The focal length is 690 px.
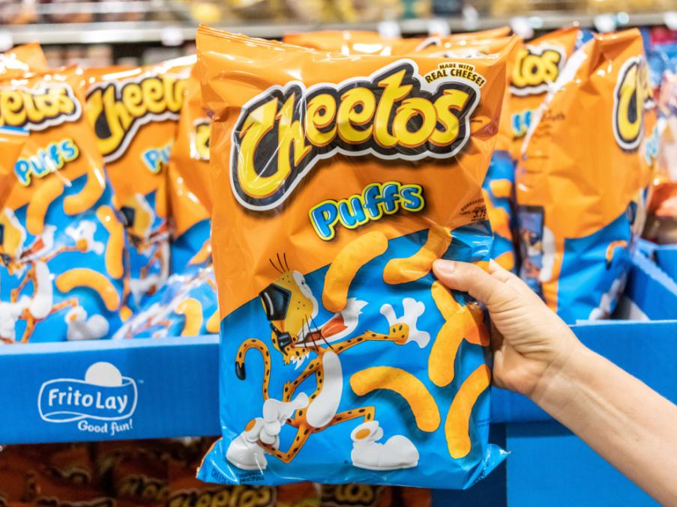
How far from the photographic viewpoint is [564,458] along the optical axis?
0.93 m

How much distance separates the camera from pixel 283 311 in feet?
2.54

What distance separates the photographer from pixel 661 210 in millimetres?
1281

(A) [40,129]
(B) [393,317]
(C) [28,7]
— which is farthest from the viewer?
(C) [28,7]

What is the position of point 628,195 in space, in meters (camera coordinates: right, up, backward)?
(0.46, 0.09, -1.08)

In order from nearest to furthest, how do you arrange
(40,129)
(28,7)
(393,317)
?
1. (393,317)
2. (40,129)
3. (28,7)

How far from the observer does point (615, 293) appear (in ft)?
3.67

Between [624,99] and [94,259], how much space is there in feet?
2.87

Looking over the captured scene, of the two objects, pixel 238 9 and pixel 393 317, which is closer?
pixel 393 317

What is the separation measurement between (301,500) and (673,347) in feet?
2.07

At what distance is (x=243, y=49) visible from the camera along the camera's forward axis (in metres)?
0.78

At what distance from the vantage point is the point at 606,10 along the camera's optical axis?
8.41 feet

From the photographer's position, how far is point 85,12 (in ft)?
8.22

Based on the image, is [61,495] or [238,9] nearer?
[61,495]

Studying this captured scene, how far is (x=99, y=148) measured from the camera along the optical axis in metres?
1.21

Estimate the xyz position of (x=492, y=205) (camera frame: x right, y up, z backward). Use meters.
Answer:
(0.26, 0.08, -1.15)

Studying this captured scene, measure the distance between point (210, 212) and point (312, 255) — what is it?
525mm

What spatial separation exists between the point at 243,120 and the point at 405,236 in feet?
0.73

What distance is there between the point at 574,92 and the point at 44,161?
84cm

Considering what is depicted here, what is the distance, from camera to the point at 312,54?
0.77 metres

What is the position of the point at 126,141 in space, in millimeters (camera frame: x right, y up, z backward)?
(-379, 201, -1228)

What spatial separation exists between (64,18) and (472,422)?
2334mm

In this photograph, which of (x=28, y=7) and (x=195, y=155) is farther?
(x=28, y=7)
